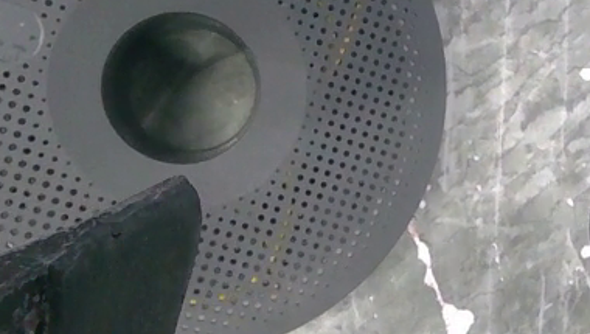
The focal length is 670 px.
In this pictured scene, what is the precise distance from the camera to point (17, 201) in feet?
0.826

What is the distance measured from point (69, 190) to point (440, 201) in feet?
0.558

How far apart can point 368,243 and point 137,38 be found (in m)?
0.117

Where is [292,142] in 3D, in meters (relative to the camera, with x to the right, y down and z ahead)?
(0.000, -0.010, 0.257)

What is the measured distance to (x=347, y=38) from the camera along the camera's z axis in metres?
0.256

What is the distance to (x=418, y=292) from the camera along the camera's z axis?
337 mm

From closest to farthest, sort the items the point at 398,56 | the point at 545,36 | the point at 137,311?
the point at 137,311 < the point at 398,56 < the point at 545,36

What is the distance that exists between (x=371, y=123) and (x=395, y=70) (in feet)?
0.074

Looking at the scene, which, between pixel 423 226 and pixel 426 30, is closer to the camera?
pixel 426 30

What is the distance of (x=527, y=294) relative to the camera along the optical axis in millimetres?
342

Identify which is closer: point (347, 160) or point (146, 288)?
point (146, 288)

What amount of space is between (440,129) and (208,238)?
97mm

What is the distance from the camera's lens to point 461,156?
33.1 cm

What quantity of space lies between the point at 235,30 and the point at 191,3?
1.8cm

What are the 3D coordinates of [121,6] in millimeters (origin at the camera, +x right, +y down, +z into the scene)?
(-60, -57, 247)

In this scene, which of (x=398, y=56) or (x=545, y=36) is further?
(x=545, y=36)

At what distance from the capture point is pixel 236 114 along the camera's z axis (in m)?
0.319

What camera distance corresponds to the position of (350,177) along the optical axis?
0.260m

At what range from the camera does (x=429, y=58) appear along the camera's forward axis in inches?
10.14

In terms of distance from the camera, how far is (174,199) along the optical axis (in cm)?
14.1

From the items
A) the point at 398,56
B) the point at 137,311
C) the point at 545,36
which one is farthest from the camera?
the point at 545,36

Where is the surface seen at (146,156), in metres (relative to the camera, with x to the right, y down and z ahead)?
(-0.052, -0.005, 0.257)

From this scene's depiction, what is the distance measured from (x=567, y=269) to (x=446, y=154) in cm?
9.3
